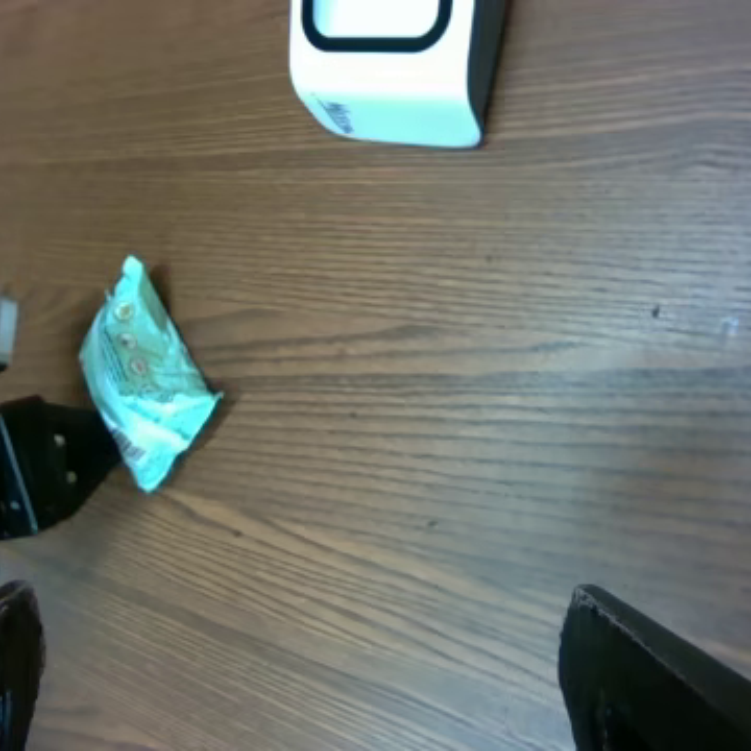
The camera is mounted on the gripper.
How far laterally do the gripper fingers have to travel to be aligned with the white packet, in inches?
left 3.5 in

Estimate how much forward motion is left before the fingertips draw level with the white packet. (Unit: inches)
~11.6 in

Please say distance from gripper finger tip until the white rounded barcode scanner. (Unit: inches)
~10.5 in

